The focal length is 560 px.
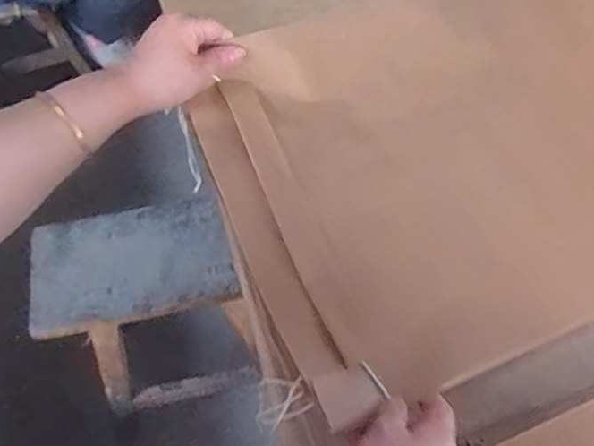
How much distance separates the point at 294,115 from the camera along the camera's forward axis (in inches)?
20.84

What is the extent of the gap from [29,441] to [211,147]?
735 mm

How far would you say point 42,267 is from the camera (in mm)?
804

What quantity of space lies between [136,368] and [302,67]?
0.662 m

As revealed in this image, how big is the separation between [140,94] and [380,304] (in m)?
0.260

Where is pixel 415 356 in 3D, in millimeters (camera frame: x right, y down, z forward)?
(94, 106, 442)

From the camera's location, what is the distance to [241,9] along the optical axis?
726 mm

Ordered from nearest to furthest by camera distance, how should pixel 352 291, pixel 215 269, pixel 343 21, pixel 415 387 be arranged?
1. pixel 415 387
2. pixel 352 291
3. pixel 343 21
4. pixel 215 269

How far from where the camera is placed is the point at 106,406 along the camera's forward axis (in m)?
0.991

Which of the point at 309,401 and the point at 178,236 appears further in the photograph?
the point at 178,236

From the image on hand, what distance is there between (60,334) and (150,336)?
24.0 cm

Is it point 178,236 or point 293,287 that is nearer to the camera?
point 293,287

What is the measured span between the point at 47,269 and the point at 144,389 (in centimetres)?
29.5

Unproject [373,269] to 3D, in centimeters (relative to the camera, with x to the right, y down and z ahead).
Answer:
(6.5, 3.9, 48.0)

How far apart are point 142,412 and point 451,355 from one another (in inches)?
28.00

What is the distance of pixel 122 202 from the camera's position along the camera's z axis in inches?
33.76

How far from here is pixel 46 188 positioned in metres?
0.439

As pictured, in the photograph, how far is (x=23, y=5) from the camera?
1077mm

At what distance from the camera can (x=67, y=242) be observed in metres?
0.828

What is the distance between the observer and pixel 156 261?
0.800 meters

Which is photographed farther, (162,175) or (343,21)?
(162,175)

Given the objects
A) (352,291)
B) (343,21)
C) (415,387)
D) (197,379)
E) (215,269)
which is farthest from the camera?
(197,379)

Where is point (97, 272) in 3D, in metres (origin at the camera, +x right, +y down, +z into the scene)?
(-0.277, 0.069, 0.796)
